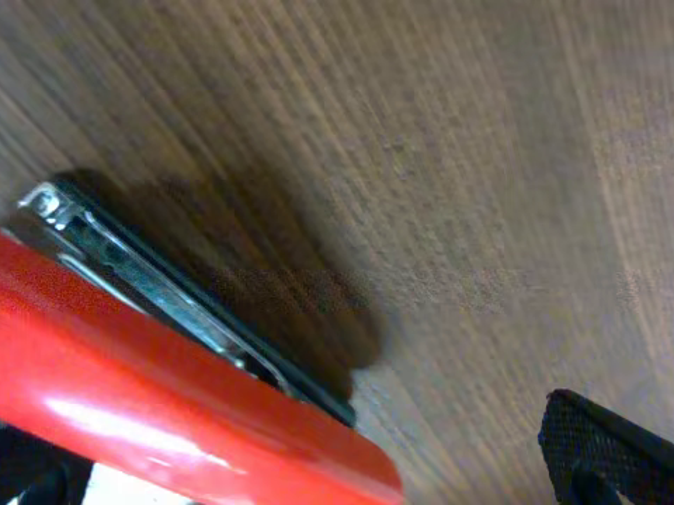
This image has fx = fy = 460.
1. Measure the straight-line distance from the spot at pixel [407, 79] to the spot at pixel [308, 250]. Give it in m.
~0.043 meters.
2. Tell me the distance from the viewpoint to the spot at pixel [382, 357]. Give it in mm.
~124 millimeters.
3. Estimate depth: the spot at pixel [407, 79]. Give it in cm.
~9.6 centimeters.
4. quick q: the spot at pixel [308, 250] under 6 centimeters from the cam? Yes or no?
No.
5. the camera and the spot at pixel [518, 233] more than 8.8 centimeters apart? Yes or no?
Yes.
